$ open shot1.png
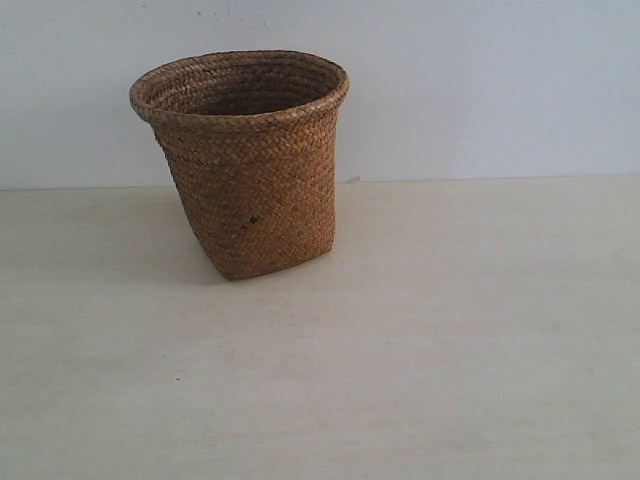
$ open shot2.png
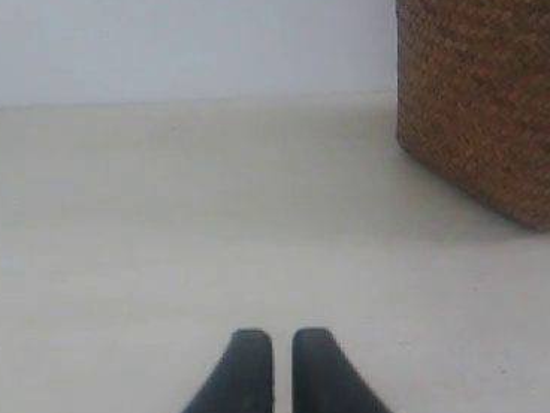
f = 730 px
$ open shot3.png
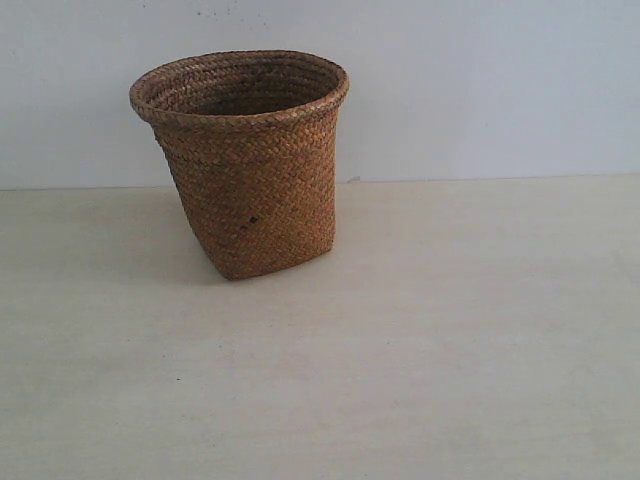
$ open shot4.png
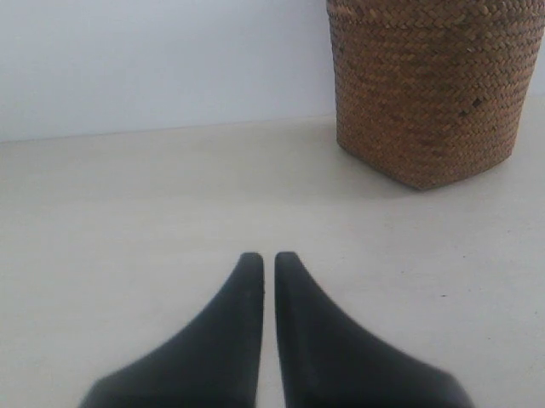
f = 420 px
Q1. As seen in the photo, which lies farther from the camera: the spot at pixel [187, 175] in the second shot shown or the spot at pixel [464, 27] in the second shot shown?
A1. The spot at pixel [187, 175] in the second shot shown.

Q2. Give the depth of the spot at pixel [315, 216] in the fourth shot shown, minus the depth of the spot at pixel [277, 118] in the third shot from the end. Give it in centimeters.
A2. -19.7 cm.

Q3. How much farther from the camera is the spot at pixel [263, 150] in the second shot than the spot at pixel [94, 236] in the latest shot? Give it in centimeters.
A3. 14.8 cm.

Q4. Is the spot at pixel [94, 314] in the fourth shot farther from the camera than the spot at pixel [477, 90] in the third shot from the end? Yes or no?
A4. No.

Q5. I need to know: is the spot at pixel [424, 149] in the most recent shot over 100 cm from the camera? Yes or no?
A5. No.

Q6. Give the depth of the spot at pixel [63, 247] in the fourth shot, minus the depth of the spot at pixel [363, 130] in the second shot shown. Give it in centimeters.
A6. -18.4 cm.

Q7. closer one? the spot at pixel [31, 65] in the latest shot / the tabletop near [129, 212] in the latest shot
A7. The tabletop near [129, 212] in the latest shot.

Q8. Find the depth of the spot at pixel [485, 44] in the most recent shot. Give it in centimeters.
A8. 39.2 cm.

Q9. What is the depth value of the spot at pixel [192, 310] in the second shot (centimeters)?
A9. 43.3 cm.

